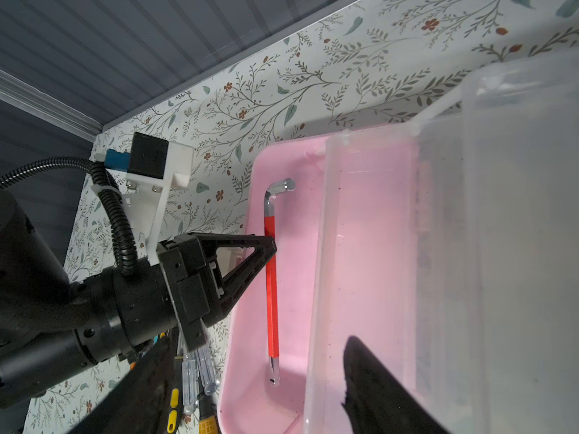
Estimate the distance from the camera to the point at (28, 329). In centimetres, please.
10.7 cm.
How distant is the point at (161, 303) from the point at (62, 388)? In centimetres, please.
Somewhere around 53.5 cm.
If I'm looking through this camera, how far away is the point at (129, 307)? In centimetres, please.
15.2 cm, roughly.
does the point at (170, 279) sit further than 7 cm away from the lens
Yes
Determine the distance from the point at (129, 307) to the point at (165, 351). In centimetres, please.
approx 9.5 cm
In this image, which is closer: the point at (161, 303) or the point at (338, 332)?
Looks like the point at (161, 303).
Please determine whether the point at (62, 388) is closer to the camera than the point at (165, 351).
No
